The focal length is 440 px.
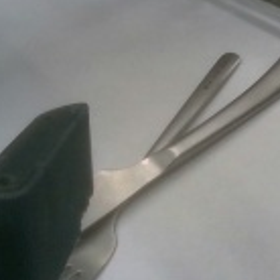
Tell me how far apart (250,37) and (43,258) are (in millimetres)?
239

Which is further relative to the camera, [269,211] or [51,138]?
[269,211]

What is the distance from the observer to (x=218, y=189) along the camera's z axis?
21.2 cm

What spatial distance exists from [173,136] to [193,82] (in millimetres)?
46

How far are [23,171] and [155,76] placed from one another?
0.21 m

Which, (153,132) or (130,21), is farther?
(130,21)

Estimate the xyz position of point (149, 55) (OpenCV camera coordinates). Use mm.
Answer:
(7, -56, 289)

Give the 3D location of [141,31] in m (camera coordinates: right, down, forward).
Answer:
(0.001, -0.077, 0.309)

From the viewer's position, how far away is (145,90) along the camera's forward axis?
26.9 cm

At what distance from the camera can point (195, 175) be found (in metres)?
0.22

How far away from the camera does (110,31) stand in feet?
1.04

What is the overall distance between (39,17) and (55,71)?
0.241 feet

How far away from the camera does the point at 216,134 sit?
0.745 feet

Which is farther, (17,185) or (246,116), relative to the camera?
(246,116)

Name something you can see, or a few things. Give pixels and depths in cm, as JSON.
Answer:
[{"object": "metal knife", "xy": [246, 96], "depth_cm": 24.0}, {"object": "metal fork", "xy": [90, 258], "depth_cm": 20.0}]

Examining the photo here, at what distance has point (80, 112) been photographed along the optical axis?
0.09 m

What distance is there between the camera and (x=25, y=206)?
0.07 meters

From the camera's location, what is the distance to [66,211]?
0.283ft
